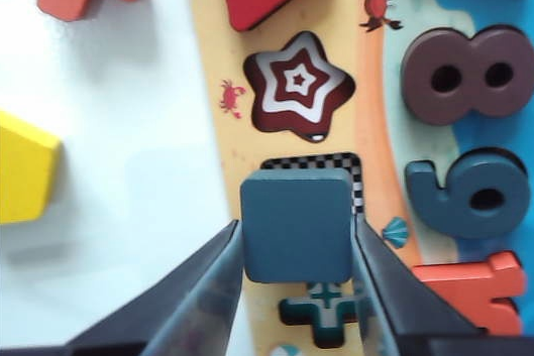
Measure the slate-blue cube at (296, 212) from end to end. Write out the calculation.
True span ≈ 2.9 cm
Endpoints: (296, 170), (298, 282)
Apparent span = √((298 − 296)² + (282 − 170)²) = 112 px
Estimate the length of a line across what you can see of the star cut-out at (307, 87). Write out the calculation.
True span ≈ 3.4 cm
Endpoints: (252, 113), (343, 71)
Apparent span = √((343 − 252)² + (113 − 71)²) = 100 px
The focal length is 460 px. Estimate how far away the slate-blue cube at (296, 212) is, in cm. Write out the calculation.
Distance from the camera = focal length × true span / apparent span = 460 × 2.9 / 112 = 11.9 cm
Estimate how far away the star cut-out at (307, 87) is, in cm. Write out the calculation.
Distance from the camera = focal length × true span / apparent span = 460 × 3.4 / 100 = 15.6 cm
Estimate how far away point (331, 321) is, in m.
0.186
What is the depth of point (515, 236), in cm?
16.3
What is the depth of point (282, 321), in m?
0.181
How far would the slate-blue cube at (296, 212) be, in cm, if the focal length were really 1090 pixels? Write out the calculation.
Distance from the camera = focal length × true span / apparent span = 1090 × 2.9 / 112 = 28.2 cm
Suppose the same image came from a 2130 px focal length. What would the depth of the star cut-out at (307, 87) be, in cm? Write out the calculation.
Distance from the camera = focal length × true span / apparent span = 2130 × 3.4 / 100 = 72.4 cm
